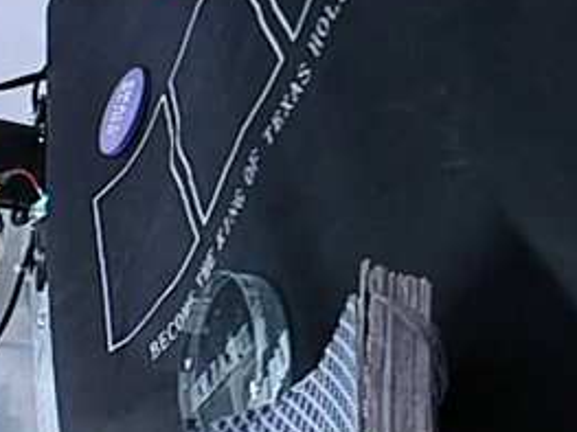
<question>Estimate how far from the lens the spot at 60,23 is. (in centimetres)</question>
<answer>About 52.1 centimetres</answer>
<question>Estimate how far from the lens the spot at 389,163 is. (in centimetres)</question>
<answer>About 16.9 centimetres</answer>
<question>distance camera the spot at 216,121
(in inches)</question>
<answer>About 10.6 inches</answer>
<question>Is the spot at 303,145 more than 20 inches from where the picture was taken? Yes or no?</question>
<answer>No</answer>
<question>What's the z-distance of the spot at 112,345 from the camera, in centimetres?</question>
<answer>About 30.5 centimetres</answer>
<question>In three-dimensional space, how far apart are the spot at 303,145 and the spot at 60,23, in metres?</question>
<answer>About 0.379 metres</answer>
